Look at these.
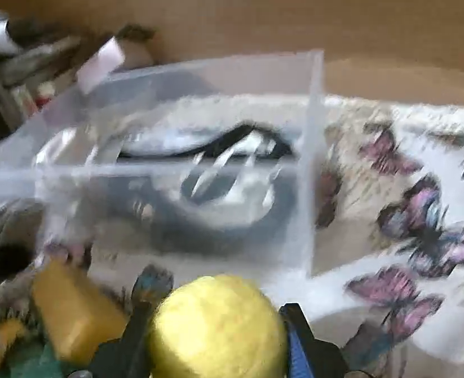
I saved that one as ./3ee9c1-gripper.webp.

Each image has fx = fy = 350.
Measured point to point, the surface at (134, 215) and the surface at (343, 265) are 13 cm apart.
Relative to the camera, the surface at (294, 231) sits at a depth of 18 cm.
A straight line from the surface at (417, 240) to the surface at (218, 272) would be 13 cm long.
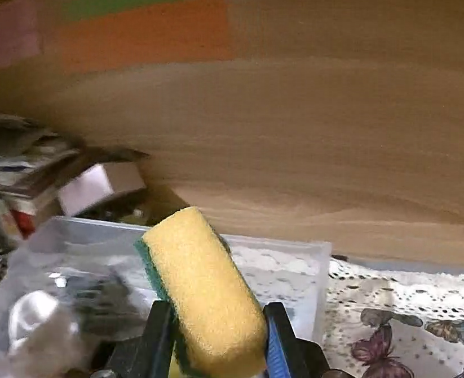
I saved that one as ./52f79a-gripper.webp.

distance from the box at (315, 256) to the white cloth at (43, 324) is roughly 20 cm
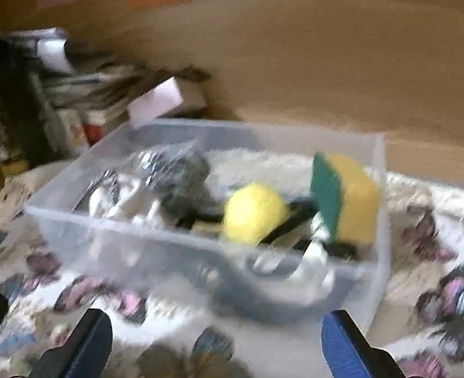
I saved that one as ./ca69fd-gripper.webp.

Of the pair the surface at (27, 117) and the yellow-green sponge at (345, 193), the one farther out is the surface at (27, 117).
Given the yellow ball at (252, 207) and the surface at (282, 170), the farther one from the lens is the surface at (282, 170).
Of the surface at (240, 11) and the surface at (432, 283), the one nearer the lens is the surface at (432, 283).
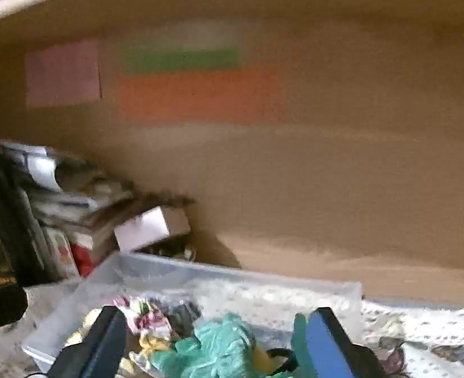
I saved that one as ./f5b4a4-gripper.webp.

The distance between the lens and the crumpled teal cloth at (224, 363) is 21 cm.
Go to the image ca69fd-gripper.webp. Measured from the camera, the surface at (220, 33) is 40 cm away.
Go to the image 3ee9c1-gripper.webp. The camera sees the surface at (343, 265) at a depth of 19 cm.
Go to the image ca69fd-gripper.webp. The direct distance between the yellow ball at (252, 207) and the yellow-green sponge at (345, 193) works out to 7 cm.
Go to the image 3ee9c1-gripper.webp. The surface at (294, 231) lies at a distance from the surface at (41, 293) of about 14 cm.
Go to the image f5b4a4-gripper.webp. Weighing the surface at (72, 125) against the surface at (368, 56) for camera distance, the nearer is the surface at (368, 56).
